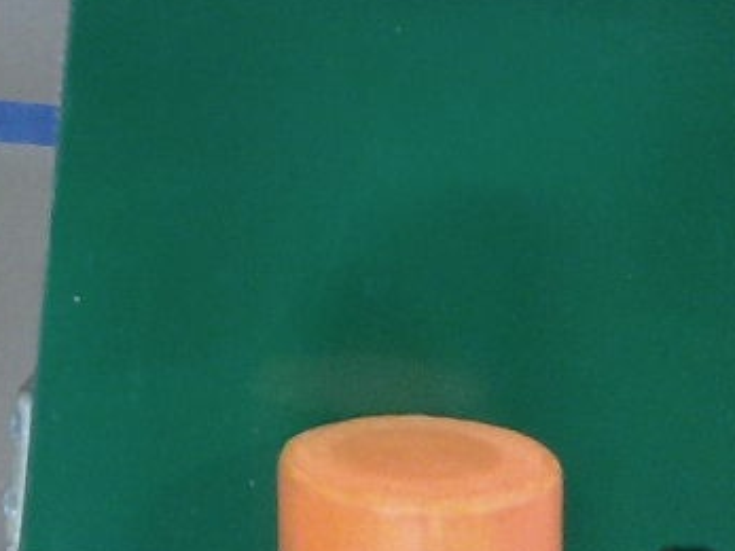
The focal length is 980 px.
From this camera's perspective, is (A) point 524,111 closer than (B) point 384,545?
No

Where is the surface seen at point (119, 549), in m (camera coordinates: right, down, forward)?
(-0.046, 0.051, 0.181)

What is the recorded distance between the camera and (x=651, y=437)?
0.191 metres

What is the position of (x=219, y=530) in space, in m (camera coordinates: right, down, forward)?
(-0.028, 0.047, 0.183)

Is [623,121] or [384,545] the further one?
[623,121]

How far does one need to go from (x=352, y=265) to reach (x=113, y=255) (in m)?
0.043

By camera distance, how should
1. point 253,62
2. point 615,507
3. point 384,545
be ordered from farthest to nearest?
point 615,507
point 253,62
point 384,545

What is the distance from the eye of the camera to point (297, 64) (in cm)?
17.0

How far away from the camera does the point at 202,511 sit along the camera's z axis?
182 millimetres

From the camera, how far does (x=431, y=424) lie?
179mm

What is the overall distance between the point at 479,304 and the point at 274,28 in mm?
62

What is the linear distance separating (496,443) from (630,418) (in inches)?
1.31

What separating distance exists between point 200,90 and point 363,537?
7.9 cm

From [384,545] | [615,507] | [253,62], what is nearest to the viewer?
[384,545]

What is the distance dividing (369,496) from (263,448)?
0.040 m

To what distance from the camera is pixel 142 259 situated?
0.563 ft

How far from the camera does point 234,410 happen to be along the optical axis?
0.588ft

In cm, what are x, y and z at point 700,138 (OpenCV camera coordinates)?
(6.0, -2.5, 18.2)

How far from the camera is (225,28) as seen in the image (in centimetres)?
16.7

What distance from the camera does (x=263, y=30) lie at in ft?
0.553

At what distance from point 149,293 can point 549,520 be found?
77 millimetres

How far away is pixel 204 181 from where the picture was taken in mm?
171

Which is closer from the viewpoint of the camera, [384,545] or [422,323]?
[384,545]
